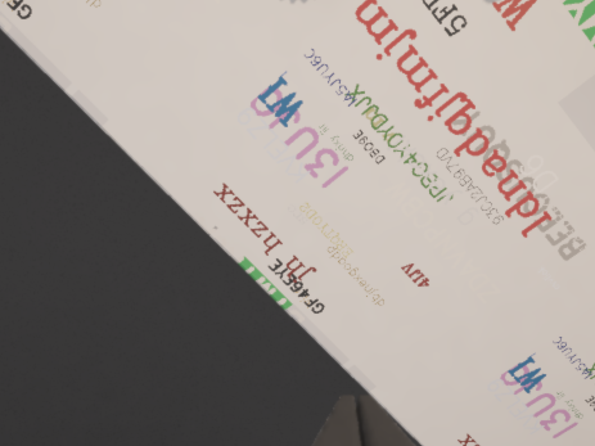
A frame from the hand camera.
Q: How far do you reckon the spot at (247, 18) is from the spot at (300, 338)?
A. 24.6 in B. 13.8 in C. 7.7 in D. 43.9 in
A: D. 43.9 in
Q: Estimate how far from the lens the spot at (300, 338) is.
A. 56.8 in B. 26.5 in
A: A. 56.8 in
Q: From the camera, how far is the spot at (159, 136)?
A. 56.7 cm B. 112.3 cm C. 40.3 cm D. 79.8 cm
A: C. 40.3 cm
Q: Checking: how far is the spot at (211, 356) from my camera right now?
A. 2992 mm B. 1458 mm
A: B. 1458 mm
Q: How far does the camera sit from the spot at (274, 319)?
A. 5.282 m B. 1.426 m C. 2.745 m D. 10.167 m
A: B. 1.426 m
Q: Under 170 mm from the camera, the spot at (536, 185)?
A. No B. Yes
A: A. No
